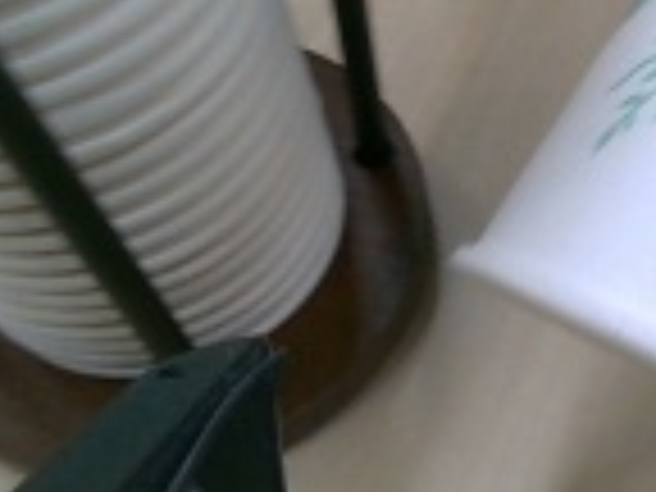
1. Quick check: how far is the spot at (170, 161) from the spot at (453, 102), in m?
0.103 m.
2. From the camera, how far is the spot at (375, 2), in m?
0.261 m.
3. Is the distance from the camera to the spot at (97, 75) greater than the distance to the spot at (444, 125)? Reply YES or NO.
NO.
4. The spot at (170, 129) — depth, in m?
0.149 m.
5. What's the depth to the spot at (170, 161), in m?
0.153 m.
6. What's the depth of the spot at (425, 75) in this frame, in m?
0.245 m.
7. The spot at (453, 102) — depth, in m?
0.239 m.
